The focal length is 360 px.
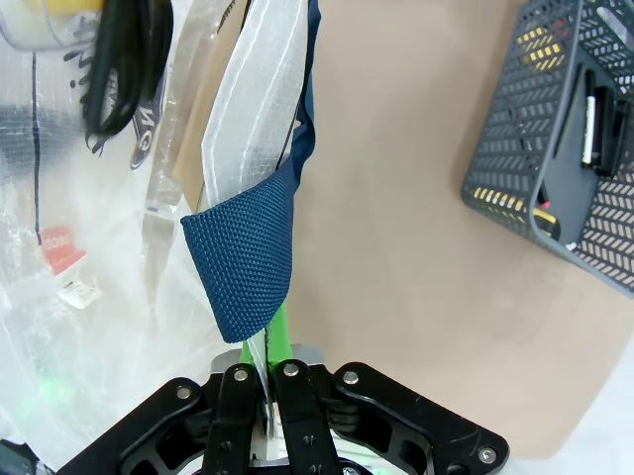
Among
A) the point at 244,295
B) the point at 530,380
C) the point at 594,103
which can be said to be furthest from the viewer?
the point at 530,380

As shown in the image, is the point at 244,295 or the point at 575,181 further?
the point at 575,181

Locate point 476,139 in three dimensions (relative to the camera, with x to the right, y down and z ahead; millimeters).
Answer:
(176, -116, 357)

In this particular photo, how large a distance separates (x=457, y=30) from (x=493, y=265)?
275 millimetres

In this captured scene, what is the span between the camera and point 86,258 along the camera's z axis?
331mm

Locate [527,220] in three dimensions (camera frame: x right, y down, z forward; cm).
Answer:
(15.3, -1.8, 23.0)

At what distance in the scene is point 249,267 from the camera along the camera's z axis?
9.9 centimetres

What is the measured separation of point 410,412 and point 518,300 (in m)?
0.39

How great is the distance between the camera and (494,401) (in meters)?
0.43

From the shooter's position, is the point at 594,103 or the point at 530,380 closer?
the point at 594,103

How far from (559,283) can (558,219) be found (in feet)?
0.32

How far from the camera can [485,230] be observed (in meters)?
0.38

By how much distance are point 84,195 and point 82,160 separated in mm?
37

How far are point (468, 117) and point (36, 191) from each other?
482mm

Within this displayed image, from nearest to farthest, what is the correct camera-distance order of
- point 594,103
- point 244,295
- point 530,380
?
1. point 244,295
2. point 594,103
3. point 530,380

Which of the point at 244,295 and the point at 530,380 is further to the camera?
the point at 530,380

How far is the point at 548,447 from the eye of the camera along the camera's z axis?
1.551 feet

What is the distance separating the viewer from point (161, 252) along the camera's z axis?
0.34 metres

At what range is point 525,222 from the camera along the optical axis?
0.23 metres

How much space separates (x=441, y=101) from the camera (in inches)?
13.62

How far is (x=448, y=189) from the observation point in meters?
0.36

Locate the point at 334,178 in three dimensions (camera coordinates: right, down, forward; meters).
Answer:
(0.017, -0.066, 0.356)

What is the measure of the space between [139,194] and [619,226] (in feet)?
1.76
